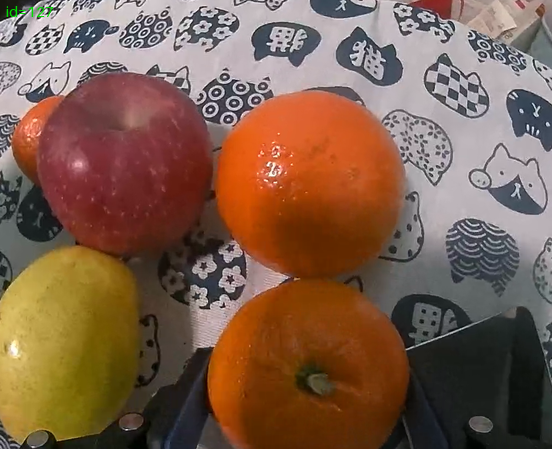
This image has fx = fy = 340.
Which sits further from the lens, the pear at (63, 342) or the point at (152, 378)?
point at (152, 378)
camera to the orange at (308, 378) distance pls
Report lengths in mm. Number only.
75
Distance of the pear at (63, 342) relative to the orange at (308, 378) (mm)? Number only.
72
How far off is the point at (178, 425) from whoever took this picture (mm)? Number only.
71
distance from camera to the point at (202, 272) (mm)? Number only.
142
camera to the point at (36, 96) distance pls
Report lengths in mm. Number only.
184
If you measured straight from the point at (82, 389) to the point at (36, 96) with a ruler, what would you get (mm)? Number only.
208
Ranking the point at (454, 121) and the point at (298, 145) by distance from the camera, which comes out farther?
point at (454, 121)
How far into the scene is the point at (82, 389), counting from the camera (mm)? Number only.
82
